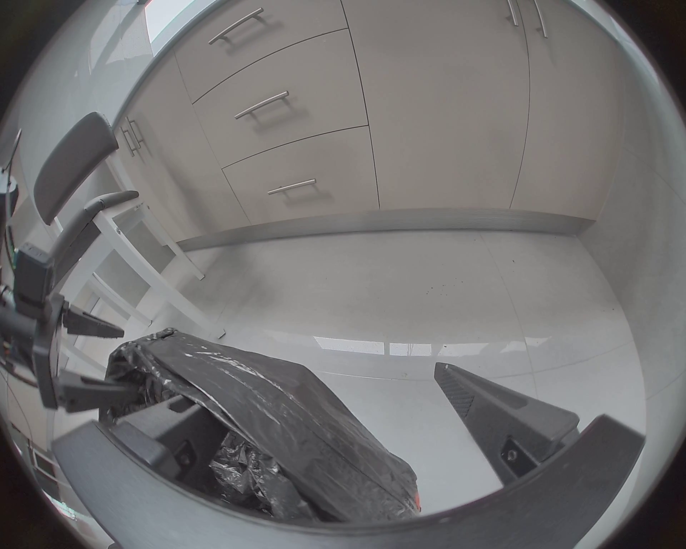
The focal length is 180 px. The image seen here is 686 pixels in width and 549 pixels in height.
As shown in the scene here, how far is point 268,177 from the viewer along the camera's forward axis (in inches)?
18.55

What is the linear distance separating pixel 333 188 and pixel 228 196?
37.1 cm

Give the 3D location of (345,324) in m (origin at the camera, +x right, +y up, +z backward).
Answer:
(0.006, -0.112, -0.409)

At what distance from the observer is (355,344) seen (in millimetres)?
372

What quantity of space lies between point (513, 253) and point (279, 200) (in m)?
0.72

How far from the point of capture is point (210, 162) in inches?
17.48

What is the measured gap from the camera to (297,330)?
0.42 m

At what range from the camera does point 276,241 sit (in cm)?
72.0

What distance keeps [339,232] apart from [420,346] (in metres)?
0.47

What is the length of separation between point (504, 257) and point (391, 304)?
0.37 meters

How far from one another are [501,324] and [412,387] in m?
0.24

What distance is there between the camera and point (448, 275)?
43.5 centimetres

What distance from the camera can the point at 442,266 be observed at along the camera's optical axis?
45.9cm

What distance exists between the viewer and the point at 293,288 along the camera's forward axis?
0.52 m

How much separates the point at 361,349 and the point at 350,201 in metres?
0.38

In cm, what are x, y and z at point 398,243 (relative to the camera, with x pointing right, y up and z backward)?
(17.2, 9.3, -55.4)

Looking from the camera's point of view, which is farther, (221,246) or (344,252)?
(221,246)

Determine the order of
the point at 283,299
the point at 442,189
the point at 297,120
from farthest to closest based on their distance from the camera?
the point at 283,299 > the point at 442,189 > the point at 297,120

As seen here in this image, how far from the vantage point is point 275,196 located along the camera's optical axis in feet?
1.70

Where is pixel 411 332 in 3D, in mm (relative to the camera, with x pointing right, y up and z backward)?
(142, -121, -361)

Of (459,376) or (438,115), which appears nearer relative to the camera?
(459,376)

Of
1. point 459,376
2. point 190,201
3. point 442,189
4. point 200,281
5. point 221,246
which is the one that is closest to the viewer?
point 459,376

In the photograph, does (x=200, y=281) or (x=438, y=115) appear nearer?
(x=438, y=115)
